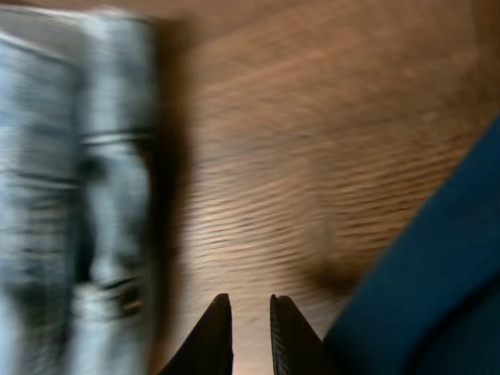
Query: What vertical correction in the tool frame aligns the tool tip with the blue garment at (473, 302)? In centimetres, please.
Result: up: 0.9 cm
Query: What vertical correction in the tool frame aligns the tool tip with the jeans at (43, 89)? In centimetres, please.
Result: up: 5.6 cm
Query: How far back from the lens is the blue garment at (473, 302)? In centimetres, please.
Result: 8.5 cm
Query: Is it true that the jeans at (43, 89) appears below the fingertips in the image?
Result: no
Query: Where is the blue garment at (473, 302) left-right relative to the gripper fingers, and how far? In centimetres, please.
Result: right: 5.5 cm
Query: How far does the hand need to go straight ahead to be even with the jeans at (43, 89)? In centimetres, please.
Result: 2.9 cm
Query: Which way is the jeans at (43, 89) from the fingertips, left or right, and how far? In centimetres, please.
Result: left: 6.3 cm
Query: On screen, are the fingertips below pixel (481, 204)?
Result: yes
